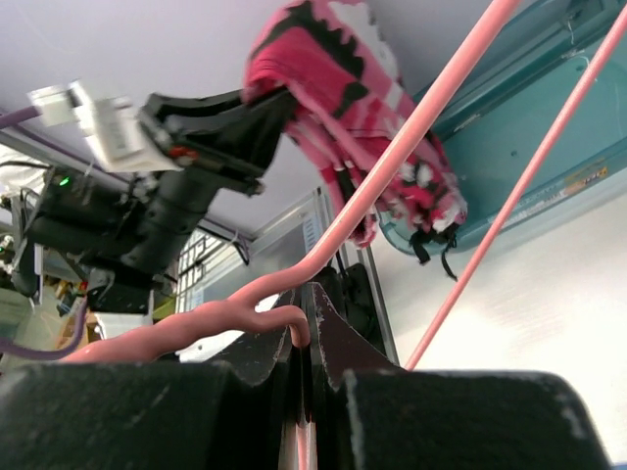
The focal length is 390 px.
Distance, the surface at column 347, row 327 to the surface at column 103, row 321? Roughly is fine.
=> 334 mm
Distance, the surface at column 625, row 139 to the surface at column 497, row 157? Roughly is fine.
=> 181 mm
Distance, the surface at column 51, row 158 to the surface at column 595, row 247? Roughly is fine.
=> 771 mm
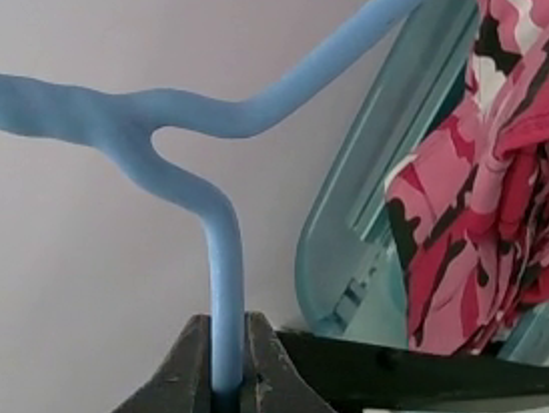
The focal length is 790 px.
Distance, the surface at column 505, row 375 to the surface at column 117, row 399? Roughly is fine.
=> 587 mm
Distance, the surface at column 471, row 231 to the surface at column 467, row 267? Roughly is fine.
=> 91 mm
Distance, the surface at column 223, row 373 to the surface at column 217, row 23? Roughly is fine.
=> 538 mm
